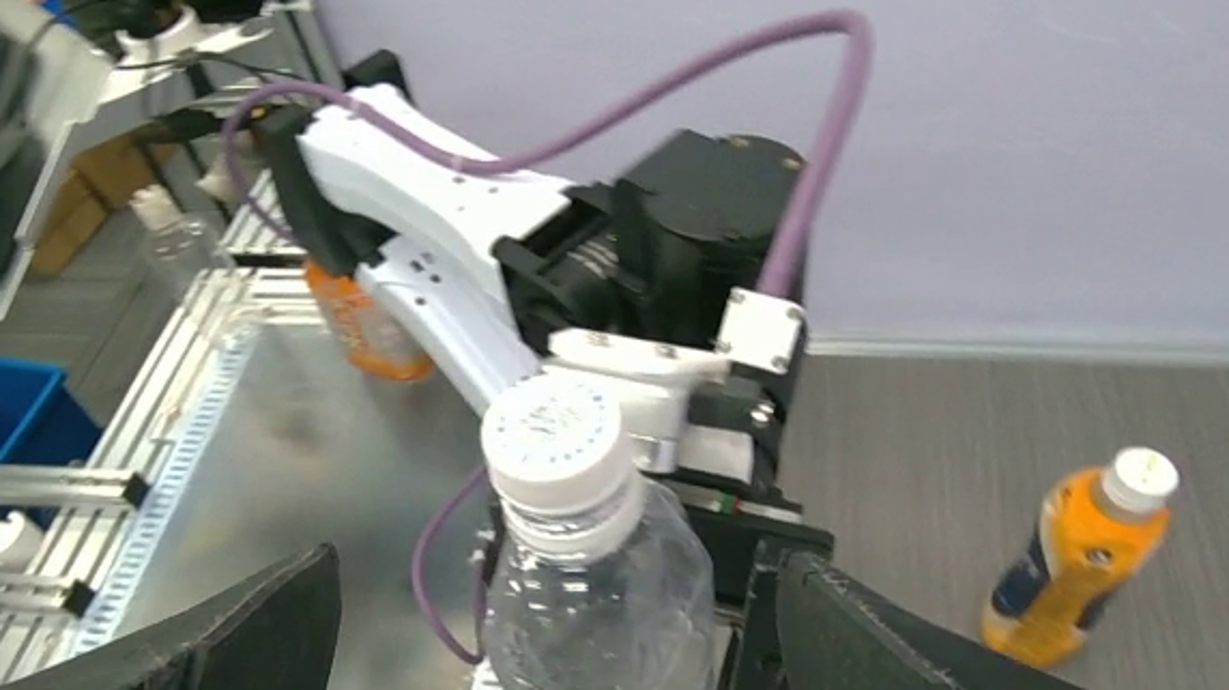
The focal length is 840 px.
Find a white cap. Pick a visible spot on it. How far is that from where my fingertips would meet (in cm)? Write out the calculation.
Where the fingertips would meet: at (554, 563), depth ≈ 14.9 cm
White cap: at (1141, 478), depth ≈ 43.3 cm
Forward = object depth - fingertip depth = 43.3 - 14.9 = 28.4 cm
Right of the fingertips ≈ 30.0 cm
Down from the fingertips ≈ -0.9 cm
Total distance = sqrt(forward^2 + right^2 + down^2) = sqrt(28.4^2 + 30.0^2 + (-0.9)^2) = 41.3 cm
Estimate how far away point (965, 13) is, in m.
0.590
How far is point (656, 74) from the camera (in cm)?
67.2
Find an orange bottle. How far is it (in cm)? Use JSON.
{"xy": [1105, 521], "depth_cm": 45.5}
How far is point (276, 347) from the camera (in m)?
0.913
